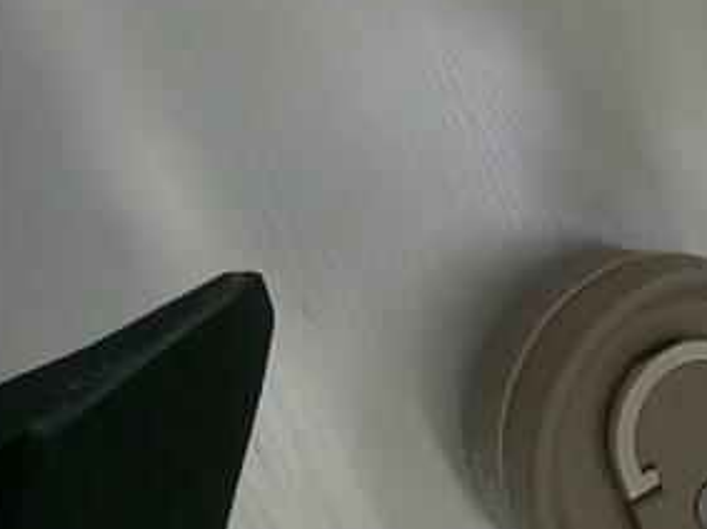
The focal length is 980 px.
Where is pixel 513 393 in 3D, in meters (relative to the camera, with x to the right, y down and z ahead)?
(0.048, 0.038, 0.290)

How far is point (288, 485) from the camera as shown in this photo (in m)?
0.320

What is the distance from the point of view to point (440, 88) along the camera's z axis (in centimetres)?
32.1

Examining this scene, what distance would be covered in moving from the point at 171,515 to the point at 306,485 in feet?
0.666

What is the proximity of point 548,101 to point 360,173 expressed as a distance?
72 mm

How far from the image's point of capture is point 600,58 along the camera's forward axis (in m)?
0.336

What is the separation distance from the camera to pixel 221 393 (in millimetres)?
137

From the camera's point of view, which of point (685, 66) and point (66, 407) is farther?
point (685, 66)

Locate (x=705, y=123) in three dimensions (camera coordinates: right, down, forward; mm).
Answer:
(133, -53, 351)

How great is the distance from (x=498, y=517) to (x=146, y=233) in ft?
0.453

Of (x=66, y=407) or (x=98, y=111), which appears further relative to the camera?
(x=98, y=111)

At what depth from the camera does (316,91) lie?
31.1cm

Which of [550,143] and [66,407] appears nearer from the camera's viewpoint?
[66,407]

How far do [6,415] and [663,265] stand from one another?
227 mm

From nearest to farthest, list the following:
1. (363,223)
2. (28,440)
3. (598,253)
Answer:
(28,440), (363,223), (598,253)

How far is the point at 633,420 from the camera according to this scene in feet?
0.918

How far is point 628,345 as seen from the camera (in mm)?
281

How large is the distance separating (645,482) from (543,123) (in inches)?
4.93

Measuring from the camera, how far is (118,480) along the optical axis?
108 millimetres

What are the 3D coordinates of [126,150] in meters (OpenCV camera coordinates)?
(-0.065, -0.034, 0.298)

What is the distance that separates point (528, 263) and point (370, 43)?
0.302 ft

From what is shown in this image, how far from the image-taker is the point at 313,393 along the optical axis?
1.048ft

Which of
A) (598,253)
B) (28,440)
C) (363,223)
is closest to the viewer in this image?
(28,440)
